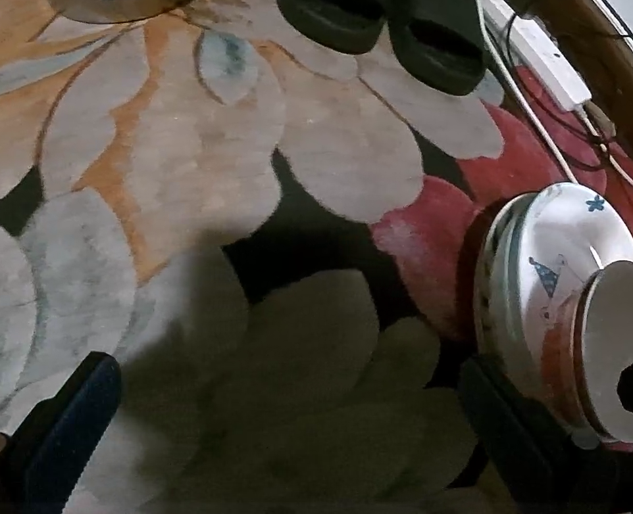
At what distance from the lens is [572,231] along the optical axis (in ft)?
0.889

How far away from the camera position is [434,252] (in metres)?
0.260

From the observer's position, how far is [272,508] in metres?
0.177

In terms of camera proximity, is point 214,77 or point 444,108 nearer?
point 214,77

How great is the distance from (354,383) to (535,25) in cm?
51.4

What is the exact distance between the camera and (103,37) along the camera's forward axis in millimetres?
226

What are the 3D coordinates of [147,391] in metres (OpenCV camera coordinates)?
(-0.081, 0.066, 0.176)

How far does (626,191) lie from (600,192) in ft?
0.290

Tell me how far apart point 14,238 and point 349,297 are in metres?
0.189

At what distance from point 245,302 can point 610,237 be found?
288 mm

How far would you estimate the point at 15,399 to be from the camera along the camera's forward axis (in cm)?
14.9

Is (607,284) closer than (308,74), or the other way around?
(607,284)

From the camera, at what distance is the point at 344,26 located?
10.85 inches

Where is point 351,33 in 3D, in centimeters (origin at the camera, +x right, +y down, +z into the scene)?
(2.9, -17.2, 27.8)

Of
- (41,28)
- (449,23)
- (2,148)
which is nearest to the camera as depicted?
(2,148)

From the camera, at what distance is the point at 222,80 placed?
9.72 inches

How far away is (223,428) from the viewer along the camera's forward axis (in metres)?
0.183

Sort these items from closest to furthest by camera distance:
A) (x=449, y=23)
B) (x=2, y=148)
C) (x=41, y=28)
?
(x=2, y=148)
(x=41, y=28)
(x=449, y=23)

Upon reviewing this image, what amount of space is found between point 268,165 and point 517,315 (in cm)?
16.8

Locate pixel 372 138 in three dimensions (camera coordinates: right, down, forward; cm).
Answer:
(4.0, -8.3, 27.4)

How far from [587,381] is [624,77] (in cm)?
55.0

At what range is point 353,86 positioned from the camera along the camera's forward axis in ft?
0.937

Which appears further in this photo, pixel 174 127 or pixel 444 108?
pixel 444 108
